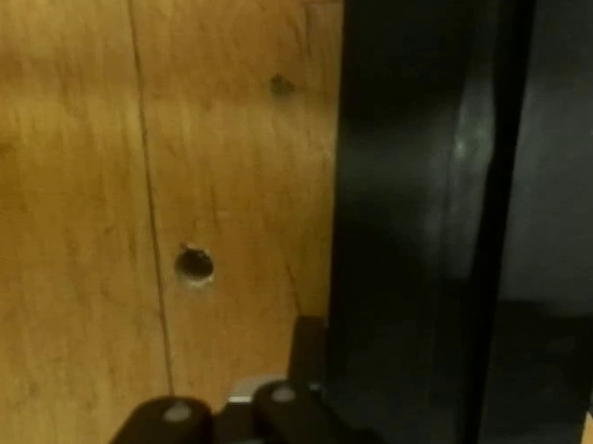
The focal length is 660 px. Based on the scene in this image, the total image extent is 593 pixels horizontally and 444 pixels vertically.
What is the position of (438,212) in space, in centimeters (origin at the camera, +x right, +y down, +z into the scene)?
(2.9, -0.2, 13.5)

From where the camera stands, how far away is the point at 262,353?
169 mm

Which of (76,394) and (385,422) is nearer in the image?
(385,422)

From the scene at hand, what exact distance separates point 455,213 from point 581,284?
0.032 metres

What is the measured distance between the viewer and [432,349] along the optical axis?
0.467 ft

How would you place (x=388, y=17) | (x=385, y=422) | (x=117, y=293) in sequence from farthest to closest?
1. (x=117, y=293)
2. (x=385, y=422)
3. (x=388, y=17)

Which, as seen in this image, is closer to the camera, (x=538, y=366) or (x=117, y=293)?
(x=538, y=366)

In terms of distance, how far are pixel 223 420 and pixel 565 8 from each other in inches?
3.95

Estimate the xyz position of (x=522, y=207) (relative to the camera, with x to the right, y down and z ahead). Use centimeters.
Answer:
(4.6, -0.3, 13.2)

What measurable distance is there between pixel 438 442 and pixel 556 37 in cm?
9.3

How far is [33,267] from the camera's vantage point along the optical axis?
0.545ft

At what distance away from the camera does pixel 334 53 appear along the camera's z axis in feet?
0.494

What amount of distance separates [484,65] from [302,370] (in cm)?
7.1

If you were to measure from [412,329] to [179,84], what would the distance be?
0.252 feet

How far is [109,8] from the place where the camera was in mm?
151

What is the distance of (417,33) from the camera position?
0.126 m

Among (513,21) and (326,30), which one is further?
(326,30)

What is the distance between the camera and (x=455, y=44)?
0.127 metres

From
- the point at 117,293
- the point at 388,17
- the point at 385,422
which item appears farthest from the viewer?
the point at 117,293

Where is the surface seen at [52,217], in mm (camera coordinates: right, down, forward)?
(-59, -1, 163)

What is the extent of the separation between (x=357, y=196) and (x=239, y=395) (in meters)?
0.048

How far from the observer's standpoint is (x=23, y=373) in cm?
17.3

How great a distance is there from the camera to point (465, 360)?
0.146 m
